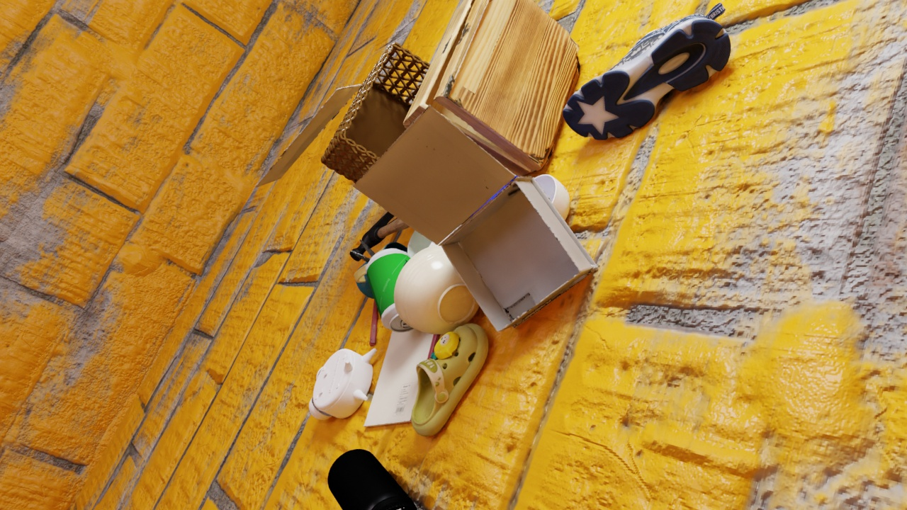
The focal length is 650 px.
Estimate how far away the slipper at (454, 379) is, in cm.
99.9
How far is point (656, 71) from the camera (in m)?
0.939
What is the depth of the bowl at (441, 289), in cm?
103.6
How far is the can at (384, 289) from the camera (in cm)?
117.2
